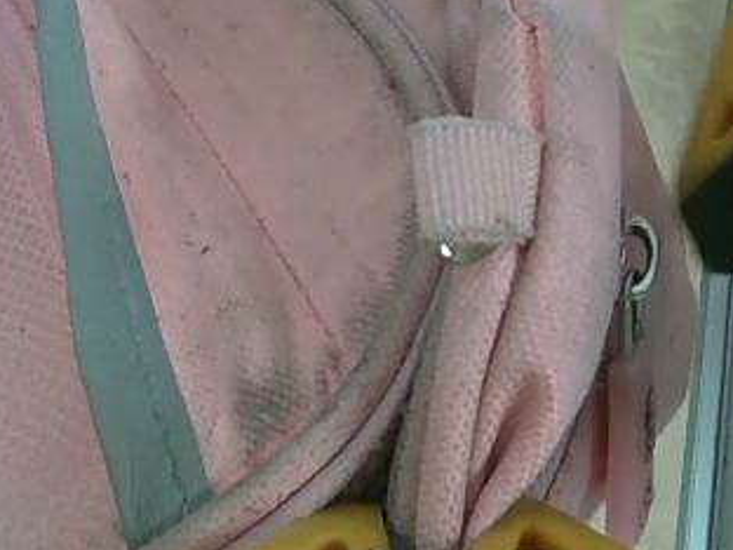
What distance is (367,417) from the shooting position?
9.7 centimetres

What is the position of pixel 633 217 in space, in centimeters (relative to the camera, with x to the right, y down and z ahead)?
(2.9, -0.6, 10.0)

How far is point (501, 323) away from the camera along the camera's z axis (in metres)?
0.089

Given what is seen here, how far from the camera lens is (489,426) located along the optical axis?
3.35 inches

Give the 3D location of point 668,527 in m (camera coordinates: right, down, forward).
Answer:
(0.107, 0.089, 0.325)

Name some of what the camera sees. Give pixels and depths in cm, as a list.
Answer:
- pink fabric [449, 428]: 8.4 cm

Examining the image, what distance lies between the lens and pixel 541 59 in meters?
0.100

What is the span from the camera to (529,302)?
0.088 m

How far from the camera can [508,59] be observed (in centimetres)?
10.0

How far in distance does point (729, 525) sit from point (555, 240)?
0.290 metres

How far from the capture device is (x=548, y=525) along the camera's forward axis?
85mm

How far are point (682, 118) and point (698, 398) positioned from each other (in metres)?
0.149

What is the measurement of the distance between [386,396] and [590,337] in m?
0.022

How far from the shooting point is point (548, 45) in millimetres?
100
